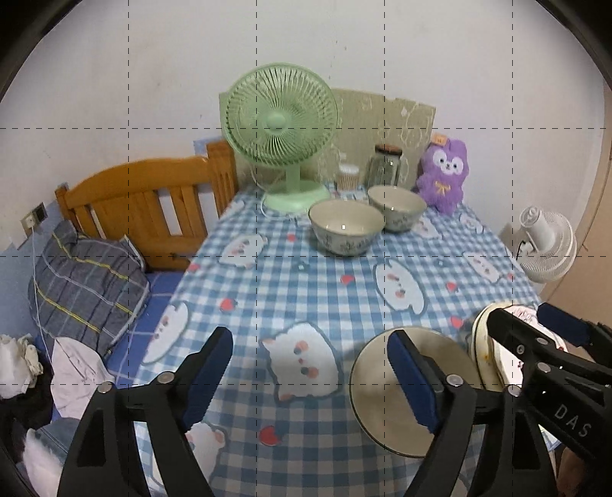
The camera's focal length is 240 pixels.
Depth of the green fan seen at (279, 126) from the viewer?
~0.353 meters.
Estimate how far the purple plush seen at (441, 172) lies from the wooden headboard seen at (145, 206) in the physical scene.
~0.933 meters.
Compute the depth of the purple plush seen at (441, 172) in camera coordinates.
~0.508 meters.
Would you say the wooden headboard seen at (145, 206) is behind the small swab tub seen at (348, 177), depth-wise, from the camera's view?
Yep.
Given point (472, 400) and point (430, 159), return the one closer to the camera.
Point (472, 400).
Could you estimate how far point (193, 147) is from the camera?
~0.565 meters.
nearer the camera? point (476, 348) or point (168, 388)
Point (168, 388).
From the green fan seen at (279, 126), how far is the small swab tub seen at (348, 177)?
~0.258 meters.
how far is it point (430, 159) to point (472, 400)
~0.639 meters.
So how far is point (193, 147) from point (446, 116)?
~0.740 meters.
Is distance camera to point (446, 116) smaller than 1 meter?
Yep.
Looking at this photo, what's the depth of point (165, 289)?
~0.715 meters.
